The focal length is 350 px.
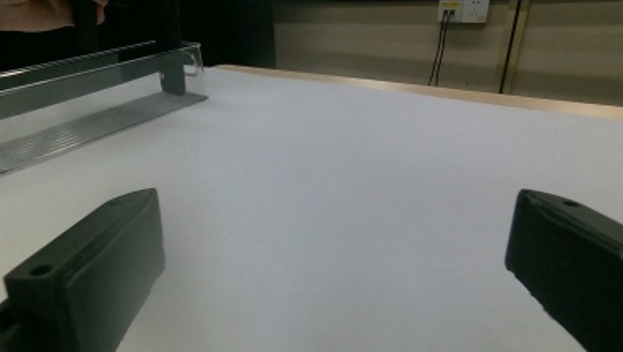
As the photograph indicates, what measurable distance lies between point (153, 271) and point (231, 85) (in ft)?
1.621

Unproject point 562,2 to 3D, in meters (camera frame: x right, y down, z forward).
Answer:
(0.833, -0.578, 1.194)

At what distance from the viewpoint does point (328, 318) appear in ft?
0.570

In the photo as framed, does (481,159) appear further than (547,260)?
Yes

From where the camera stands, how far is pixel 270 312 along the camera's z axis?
0.588 ft

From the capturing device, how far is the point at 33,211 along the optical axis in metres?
0.266

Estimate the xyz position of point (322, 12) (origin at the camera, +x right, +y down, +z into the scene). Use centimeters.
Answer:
(4.6, -73.5, 158.1)

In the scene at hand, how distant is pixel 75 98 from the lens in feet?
1.139

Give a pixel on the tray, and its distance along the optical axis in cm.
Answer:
(80, 124), 35.8 cm

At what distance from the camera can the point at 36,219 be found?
0.840 ft

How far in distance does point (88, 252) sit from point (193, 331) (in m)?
0.129

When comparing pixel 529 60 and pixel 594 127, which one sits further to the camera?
pixel 529 60

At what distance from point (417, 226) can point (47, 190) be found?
0.302m

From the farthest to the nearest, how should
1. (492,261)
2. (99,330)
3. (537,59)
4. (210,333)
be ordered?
(537,59) → (492,261) → (210,333) → (99,330)

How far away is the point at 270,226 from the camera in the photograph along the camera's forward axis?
0.785 ft

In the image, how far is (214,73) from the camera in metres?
0.609

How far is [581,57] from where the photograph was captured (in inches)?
48.82

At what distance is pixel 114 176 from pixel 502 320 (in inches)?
12.20
